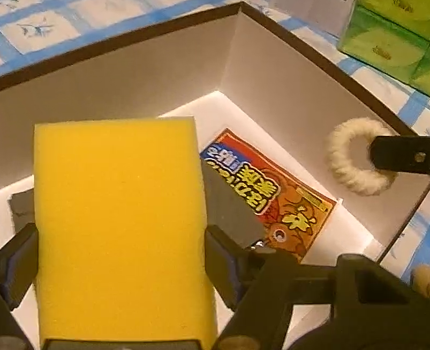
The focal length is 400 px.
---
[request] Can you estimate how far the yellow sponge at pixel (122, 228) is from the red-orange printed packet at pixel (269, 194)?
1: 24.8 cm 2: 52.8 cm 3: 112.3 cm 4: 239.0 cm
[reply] 1
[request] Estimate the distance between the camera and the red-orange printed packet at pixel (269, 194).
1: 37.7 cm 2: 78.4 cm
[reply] 1
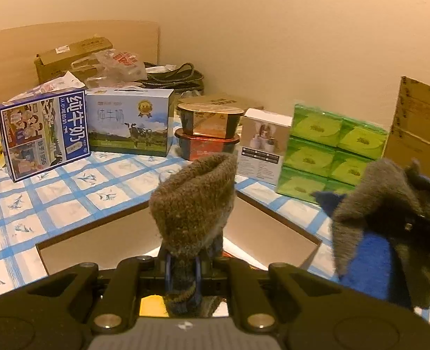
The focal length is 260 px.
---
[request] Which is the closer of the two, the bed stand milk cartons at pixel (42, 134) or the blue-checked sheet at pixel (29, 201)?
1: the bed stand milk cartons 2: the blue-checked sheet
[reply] 2
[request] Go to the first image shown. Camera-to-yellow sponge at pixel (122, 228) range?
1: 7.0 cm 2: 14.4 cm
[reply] 2
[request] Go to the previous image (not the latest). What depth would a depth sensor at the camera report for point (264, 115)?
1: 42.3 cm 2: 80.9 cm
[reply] 1
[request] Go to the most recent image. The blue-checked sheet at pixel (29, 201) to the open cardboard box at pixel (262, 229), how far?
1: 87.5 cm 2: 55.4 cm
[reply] 2
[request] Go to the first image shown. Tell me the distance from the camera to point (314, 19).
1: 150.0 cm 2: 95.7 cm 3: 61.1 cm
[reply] 3
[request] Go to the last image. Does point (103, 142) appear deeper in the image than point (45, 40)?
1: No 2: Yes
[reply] 1
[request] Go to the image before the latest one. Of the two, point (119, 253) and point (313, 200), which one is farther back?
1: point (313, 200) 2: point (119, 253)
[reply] 1
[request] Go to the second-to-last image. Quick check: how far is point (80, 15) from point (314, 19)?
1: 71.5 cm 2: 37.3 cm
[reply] 2
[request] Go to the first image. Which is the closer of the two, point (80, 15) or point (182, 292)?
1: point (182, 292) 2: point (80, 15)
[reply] 1
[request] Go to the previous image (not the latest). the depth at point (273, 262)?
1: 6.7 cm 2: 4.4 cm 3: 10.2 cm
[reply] 3
